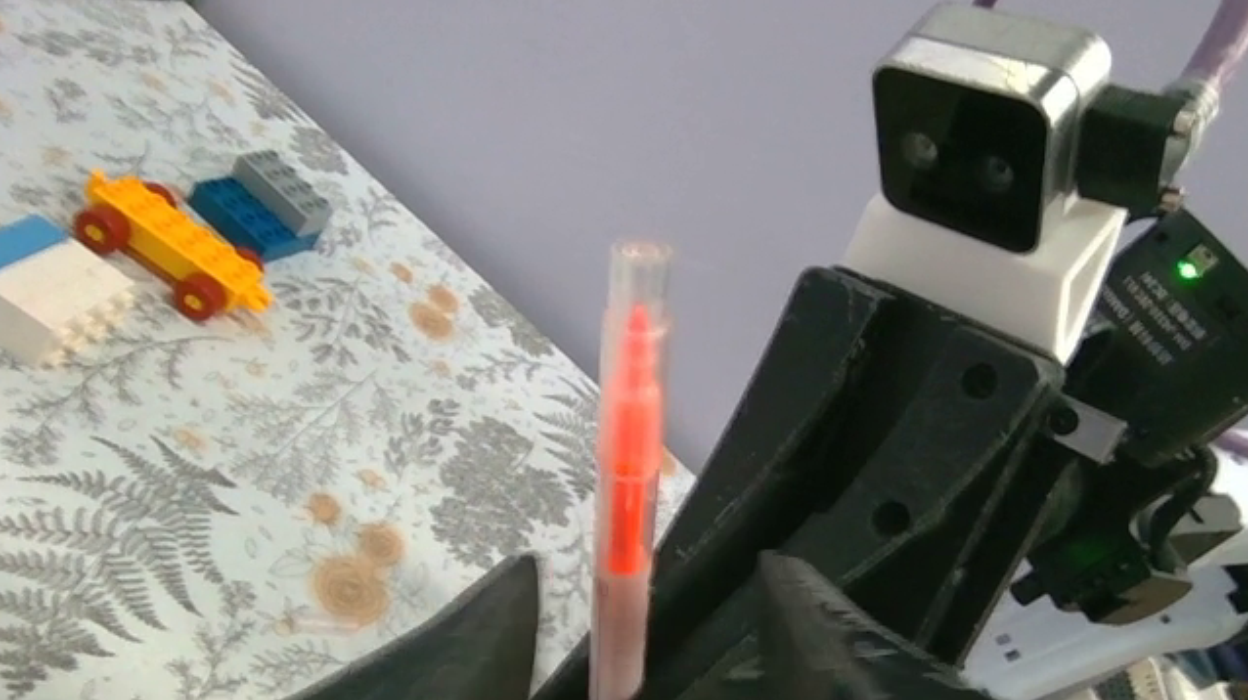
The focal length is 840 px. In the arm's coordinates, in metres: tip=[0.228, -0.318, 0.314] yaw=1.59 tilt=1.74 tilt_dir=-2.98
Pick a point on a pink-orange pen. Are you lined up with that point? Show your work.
Pink-orange pen: at (619, 554)
Going straight down, the gripper lands at: (570, 653)
Gap right in the image ~ -0.013 m, ignoring height (the point only appears right of the landing spot because of the viewpoint)
Gap up in the image ~ -0.011 m, ignoring height (the point only appears above the landing spot because of the viewpoint)
Image right, in the arm's axes = (cos(yaw), sin(yaw)) = (cos(1.59), sin(1.59)) = (-0.019, 1.000)
Image up, in the arm's axes = (-sin(yaw), cos(yaw)) = (-1.000, -0.019)
Move = gap right * image right + gap up * image up = -0.013 * (-0.019, 1.000) + (-0.011) * (-1.000, -0.019) = (0.011, -0.013) m
Target = tip + move = (0.228, -0.318) + (0.011, -0.013) = (0.239, -0.331) m
Length of the move = sqrt(0.011**2 + (-0.013)**2) = 0.017 m
Lined up (within 0.02 m)? 0.017 < 0.02, so yes
